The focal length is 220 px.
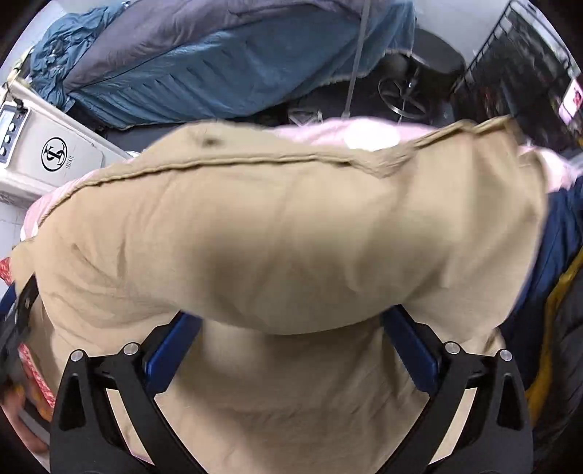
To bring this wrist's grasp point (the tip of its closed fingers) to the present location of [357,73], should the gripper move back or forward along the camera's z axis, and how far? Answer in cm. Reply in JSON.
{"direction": "forward", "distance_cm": 36.3}

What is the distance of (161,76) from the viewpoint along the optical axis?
574mm

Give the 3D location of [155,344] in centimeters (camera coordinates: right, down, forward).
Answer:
(-5.3, 4.2, 6.8)

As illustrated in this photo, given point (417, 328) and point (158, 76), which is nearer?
point (417, 328)

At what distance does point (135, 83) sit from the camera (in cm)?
60.2

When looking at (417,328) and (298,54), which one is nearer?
(417,328)

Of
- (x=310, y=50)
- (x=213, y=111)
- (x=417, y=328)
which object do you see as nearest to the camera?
(x=417, y=328)

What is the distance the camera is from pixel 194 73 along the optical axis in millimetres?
569

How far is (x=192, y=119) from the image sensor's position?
894 millimetres

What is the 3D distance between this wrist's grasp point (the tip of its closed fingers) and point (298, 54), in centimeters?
60.7

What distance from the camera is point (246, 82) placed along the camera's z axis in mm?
599

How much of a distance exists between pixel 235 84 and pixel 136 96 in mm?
556

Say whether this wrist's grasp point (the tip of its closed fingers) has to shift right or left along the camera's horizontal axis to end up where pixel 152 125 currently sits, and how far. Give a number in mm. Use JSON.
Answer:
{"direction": "left", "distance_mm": 814}

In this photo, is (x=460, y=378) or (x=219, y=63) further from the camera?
(x=219, y=63)

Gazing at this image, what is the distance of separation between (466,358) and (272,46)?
66.7 centimetres

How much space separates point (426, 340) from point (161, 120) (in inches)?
51.20

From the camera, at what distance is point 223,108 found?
0.773 meters

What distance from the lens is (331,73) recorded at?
51.2 cm

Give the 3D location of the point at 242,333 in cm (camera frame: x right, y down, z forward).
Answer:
(-2.9, 5.5, 11.8)

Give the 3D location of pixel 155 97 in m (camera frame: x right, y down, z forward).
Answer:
(-0.606, -0.618, 0.711)

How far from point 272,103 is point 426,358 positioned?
0.833m

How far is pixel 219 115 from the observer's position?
82.8 cm

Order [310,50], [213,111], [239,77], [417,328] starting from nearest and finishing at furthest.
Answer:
[417,328], [310,50], [239,77], [213,111]

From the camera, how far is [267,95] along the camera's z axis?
65.7 centimetres

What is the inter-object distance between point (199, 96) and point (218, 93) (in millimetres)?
103

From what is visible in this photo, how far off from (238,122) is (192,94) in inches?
9.86

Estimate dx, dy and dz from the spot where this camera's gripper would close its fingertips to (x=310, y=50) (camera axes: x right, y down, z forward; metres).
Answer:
(0.044, -0.511, 0.297)
